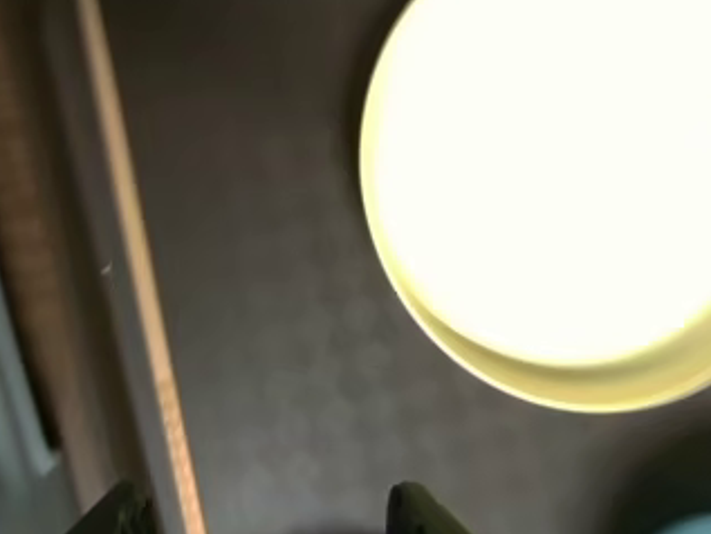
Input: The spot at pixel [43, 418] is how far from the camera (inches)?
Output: 9.9
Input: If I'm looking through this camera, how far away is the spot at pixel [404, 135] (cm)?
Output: 28.1
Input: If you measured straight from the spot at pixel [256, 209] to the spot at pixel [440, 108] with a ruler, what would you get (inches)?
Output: 3.2
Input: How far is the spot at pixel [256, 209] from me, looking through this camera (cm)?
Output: 27.3
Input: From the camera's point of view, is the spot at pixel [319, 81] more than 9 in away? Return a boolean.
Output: true
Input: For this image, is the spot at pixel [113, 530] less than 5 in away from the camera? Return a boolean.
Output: true
